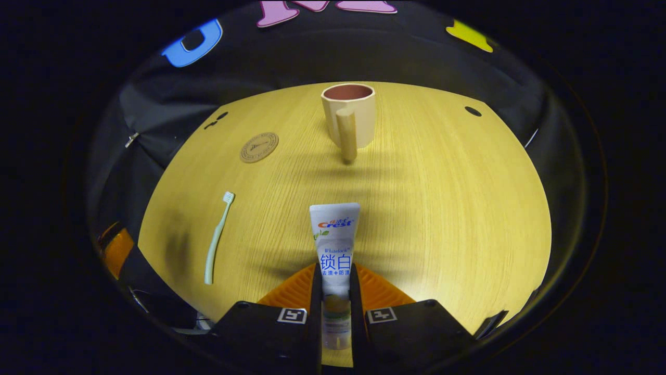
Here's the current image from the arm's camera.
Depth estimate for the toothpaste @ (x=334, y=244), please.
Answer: around 129 mm
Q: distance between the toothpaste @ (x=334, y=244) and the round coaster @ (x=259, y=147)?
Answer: around 285 mm
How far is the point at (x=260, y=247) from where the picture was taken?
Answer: around 204 mm
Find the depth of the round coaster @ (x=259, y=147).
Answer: around 314 mm
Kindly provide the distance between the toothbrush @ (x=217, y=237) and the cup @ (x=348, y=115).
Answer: around 277 mm
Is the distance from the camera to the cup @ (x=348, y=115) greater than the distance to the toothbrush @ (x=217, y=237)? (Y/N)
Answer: N
